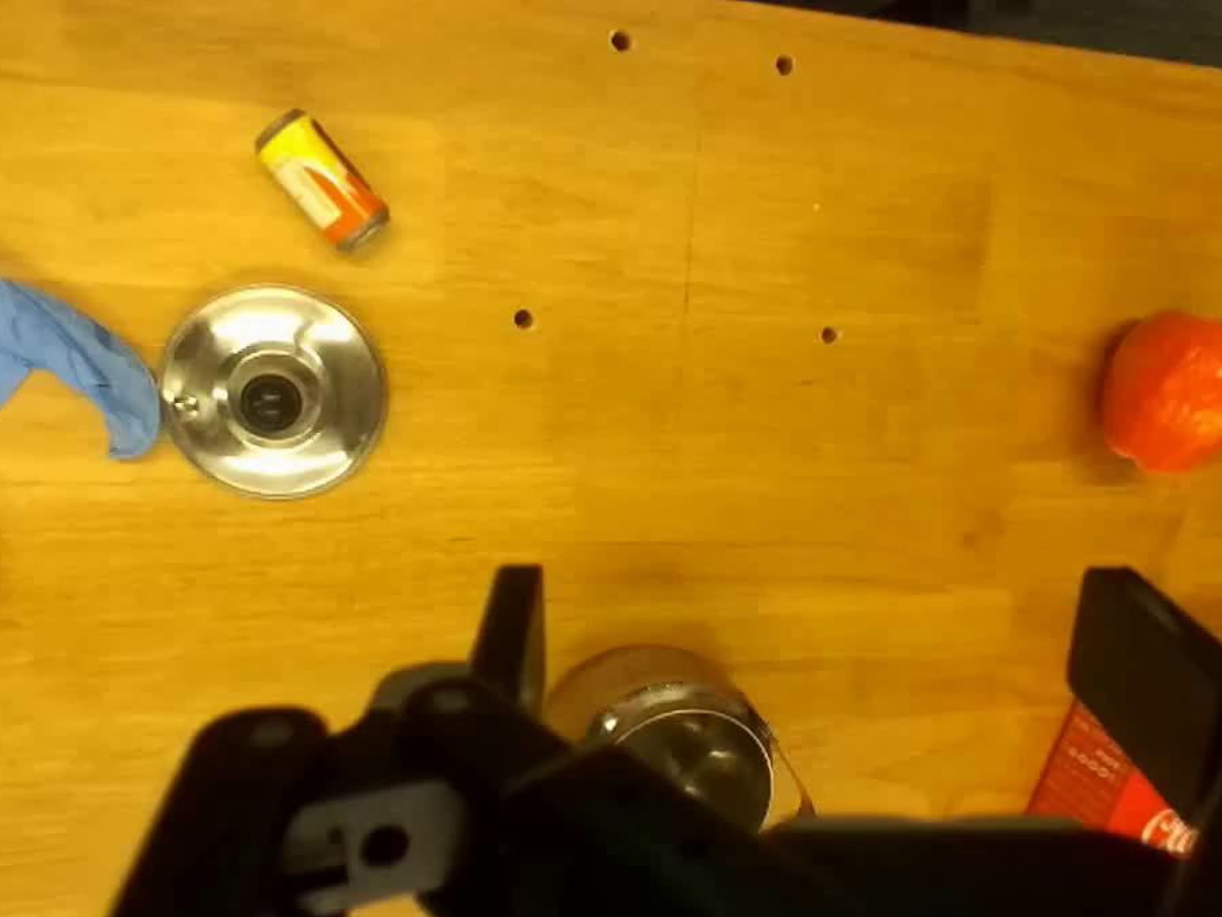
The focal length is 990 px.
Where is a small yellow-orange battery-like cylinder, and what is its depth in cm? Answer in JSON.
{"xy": [300, 157], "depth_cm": 40.0}
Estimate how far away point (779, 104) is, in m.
0.477
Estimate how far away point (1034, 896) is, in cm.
8.7
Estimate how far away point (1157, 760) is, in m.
0.136
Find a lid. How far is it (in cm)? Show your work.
Position in the image: (271, 369)
Edge pixels: (161, 392), (385, 392)
Size in pixels = 385 - 161 = 224 px
True size: about 9.3 cm
Depth = focal length * true size / size in pixels = 990 * 9.3 / 224 = 41.1 cm
